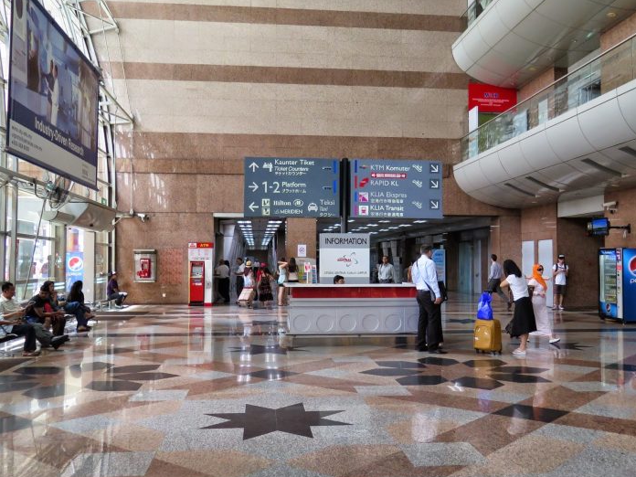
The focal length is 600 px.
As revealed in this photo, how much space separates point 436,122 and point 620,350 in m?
14.0

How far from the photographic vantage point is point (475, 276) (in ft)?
94.6

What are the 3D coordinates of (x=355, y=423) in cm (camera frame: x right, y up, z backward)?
(37, -177, -574)

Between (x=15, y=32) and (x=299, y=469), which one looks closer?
(x=299, y=469)

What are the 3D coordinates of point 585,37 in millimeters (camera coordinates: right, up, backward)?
(8139, 6106, -17853)

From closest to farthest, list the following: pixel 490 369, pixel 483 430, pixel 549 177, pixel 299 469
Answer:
pixel 299 469 → pixel 483 430 → pixel 490 369 → pixel 549 177

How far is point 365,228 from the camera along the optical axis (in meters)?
32.6

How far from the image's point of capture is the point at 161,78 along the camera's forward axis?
72.7 feet

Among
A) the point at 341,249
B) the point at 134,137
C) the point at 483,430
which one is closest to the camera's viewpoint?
the point at 483,430

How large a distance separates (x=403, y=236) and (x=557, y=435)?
32545mm

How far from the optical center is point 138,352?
1050cm

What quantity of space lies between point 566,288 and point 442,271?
41.1 feet

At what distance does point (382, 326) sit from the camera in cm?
1156

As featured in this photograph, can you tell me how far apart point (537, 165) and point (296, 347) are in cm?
967

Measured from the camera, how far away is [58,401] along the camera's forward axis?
6750mm

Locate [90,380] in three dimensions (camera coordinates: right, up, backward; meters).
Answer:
(-3.00, -1.87, -8.00)

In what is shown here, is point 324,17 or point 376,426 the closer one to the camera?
point 376,426

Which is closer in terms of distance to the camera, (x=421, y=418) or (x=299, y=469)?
(x=299, y=469)

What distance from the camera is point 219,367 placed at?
891 cm

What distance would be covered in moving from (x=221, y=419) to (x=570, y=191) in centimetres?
1523

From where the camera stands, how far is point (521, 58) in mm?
19920

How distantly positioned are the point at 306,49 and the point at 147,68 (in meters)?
5.94

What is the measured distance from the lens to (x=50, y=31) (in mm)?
11048
